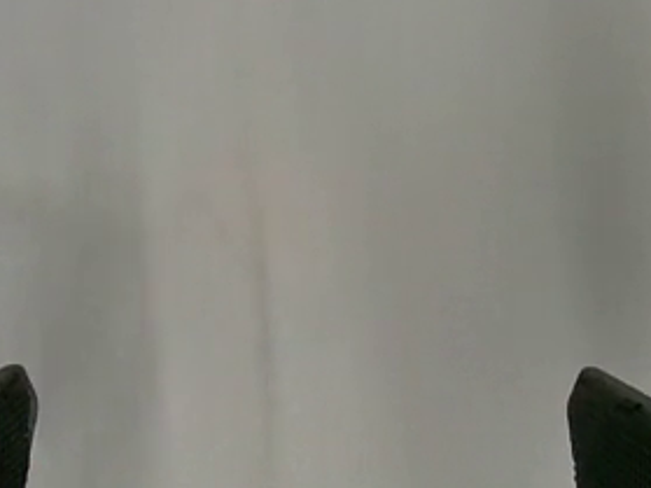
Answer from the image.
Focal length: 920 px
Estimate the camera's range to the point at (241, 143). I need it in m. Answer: approximately 0.446 meters
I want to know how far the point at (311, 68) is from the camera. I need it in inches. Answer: approximately 17.0 inches
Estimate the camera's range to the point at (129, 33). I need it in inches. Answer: approximately 19.0 inches
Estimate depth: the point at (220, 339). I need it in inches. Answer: approximately 17.4 inches
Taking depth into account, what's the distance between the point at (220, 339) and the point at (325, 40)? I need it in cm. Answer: approximately 14.9 centimeters
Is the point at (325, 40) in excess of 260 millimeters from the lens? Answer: yes
